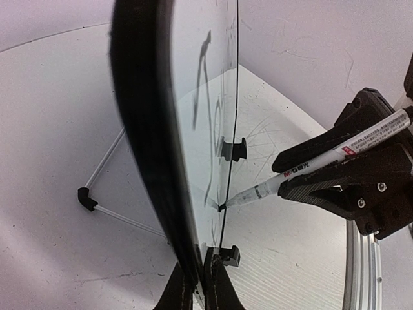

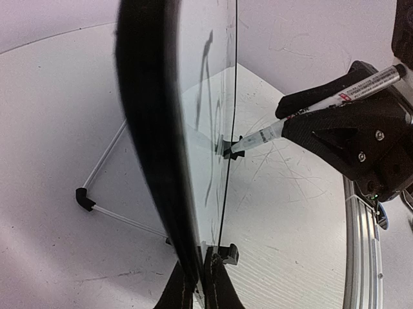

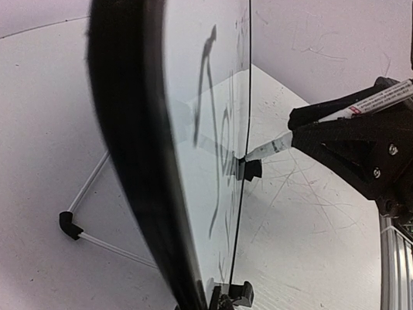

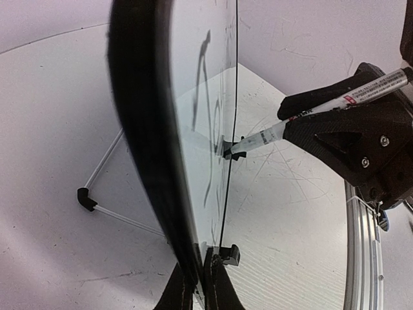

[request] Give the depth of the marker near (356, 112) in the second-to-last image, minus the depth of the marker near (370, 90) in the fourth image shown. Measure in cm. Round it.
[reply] 4 centimetres.
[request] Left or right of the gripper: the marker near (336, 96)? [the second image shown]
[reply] Right.
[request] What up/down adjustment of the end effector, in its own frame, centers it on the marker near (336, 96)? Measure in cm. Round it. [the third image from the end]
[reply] 7 centimetres up.
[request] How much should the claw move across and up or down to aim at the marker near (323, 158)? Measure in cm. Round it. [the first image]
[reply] 6 centimetres right and 4 centimetres up.
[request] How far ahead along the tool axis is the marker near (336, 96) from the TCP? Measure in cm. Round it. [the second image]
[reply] 5 centimetres.
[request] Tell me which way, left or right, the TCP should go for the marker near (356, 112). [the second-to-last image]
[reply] Right.
